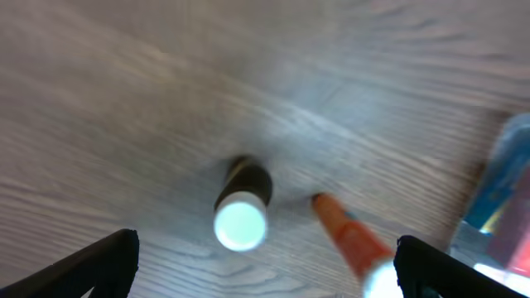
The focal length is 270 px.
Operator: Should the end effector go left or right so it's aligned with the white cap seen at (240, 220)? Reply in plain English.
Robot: Left for the white cap seen at (240, 220).
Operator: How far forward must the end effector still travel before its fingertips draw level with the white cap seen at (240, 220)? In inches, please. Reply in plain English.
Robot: 1.7 inches ahead.
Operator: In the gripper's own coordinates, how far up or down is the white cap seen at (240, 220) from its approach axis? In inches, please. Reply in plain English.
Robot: You'd move 1.0 inches down.
